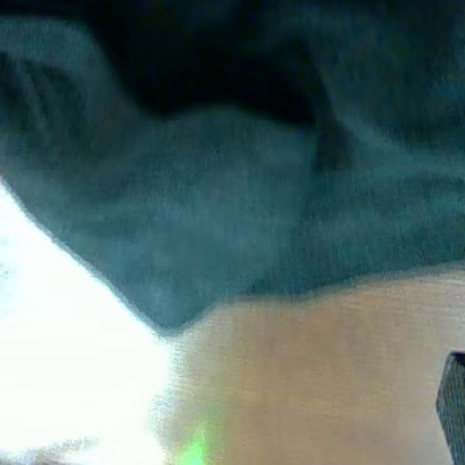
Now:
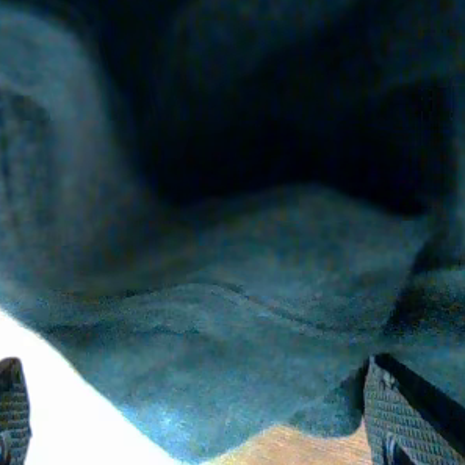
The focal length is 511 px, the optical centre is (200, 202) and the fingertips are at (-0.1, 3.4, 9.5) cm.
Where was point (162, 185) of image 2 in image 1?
[147, 103]
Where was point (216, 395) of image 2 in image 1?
[189, 271]
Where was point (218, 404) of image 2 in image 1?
[191, 279]
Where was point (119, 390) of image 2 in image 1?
[121, 274]
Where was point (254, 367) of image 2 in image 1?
[213, 247]
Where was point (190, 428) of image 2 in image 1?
[172, 300]
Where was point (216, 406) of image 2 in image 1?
[190, 280]
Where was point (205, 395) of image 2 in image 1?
[181, 272]
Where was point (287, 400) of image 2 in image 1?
[239, 272]
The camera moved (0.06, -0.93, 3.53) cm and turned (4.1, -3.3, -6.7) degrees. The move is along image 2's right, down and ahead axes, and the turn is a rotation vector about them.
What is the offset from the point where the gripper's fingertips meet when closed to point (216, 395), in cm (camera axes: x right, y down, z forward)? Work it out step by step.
In image 1: (189, 271)
Lens distortion: small
Corrected for the turn = (189, 271) rotated by (-4.1, 3.3, 6.7) degrees = (208, 309)
Shift in y = 309 - 395 = -86 px
Pixels from centre = 309 - 202 = 107 px
Depth = (focal length × move down - pixels from centre × move ahead) / shift = (511 × (-0.93) - 107 × 3.53) / (-86) = (-475.23 - 377.71) / (-86) = -852.94 / (-86) = 9.9 cm
Right of the camera = (x - centre x) × depth / focal length = (216 - 200) × 9.9 / 511 = 0.3 cm
Down from the camera = (y - centre y) × depth / focal length = (395 - 202) × 9.9 / 511 = 3.7 cm
From the fingertips = (right, down, depth) - fingertips = (0.3, 3.7, 9.9) - (-0.1, 3.4, 9.5) = (0.4, 0.3, 0.4) cm
Between the fingers? yes
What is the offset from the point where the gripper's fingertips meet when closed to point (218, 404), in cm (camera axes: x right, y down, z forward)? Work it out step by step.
In image 1: (191, 279)
Lens distortion: small
Corrected for the turn = (191, 279) rotated by (-4.1, 3.3, 6.7) degrees = (209, 317)
Shift in y = 317 - 404 = -87 px
Pixels from centre = 317 - 202 = 115 px
Depth = (focal length × move down - pixels from centre × move ahead) / shift = (511 × (-0.93) - 115 × 3.53) / (-87) = (-475.23 - 405.95) / (-87) = -881.18 / (-87) = 10.1 cm
Right of the camera = (x - centre x) × depth / focal length = (218 - 200) × 10.1 / 511 = 0.4 cm
Down from the camera = (y - centre y) × depth / focal length = (404 - 202) × 10.1 / 511 = 4.0 cm
From the fingertips = (right, down, depth) - fingertips = (0.4, 4.0, 10.1) - (-0.1, 3.4, 9.5) = (0.5, 0.6, 0.6) cm
Between the fingers? yes
